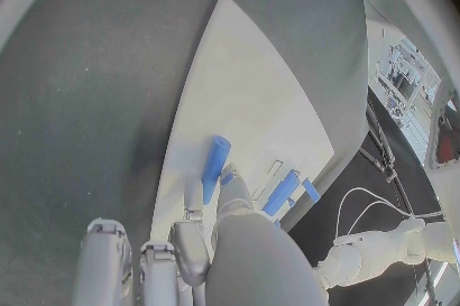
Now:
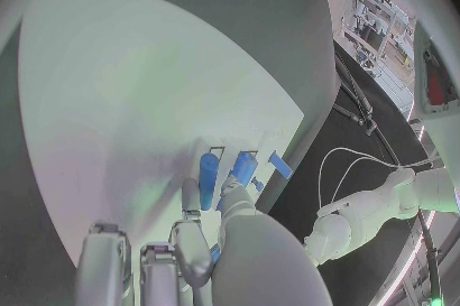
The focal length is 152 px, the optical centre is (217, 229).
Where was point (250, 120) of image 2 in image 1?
[299, 148]
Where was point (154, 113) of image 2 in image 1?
[254, 125]
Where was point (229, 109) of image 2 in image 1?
[290, 137]
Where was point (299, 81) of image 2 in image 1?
[336, 124]
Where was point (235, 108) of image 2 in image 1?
[293, 137]
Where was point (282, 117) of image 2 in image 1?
[319, 150]
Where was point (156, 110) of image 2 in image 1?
[256, 124]
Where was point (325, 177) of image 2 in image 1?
[345, 212]
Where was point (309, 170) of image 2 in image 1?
[330, 203]
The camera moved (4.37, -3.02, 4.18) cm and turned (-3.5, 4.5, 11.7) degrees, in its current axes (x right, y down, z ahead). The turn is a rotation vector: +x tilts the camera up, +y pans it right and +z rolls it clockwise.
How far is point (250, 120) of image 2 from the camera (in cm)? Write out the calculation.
Same point in image 1: (299, 148)
Lens distortion: too large to triangulate
Depth: about 14.7 cm
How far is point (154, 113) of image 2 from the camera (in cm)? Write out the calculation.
Same point in image 1: (254, 125)
Lens distortion: too large to triangulate
Depth: about 7.5 cm
